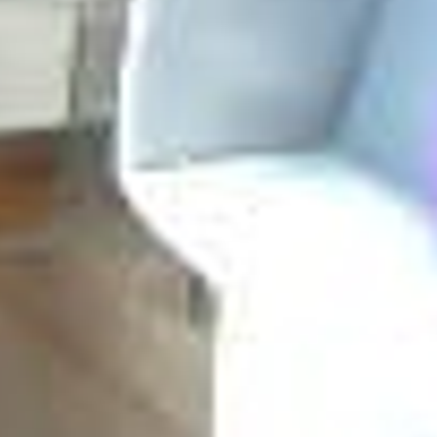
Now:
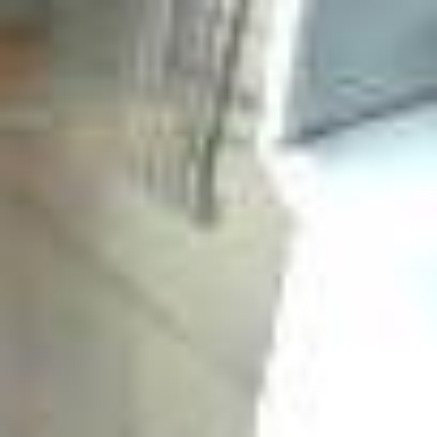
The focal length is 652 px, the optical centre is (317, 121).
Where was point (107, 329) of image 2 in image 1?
out of view
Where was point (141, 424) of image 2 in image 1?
out of view
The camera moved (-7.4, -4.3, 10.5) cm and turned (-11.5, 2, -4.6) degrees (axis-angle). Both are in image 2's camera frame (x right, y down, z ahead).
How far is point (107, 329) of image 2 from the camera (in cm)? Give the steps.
Same point in image 1: out of view, so can't triangulate
Depth ≈ 194.9 cm
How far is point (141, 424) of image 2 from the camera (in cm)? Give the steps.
Same point in image 1: out of view, so can't triangulate
Depth ≈ 196.4 cm
